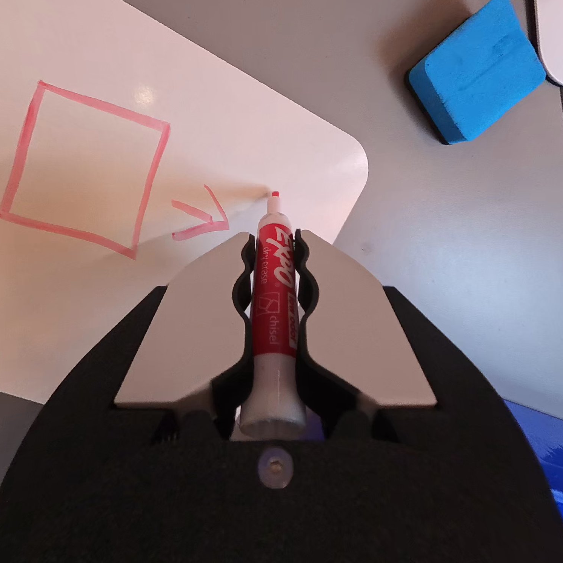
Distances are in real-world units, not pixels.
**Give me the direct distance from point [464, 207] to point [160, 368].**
7.8 in

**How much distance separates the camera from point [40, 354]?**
7.3 in

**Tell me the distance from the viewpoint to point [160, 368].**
2.8 in

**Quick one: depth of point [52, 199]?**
6.2 in

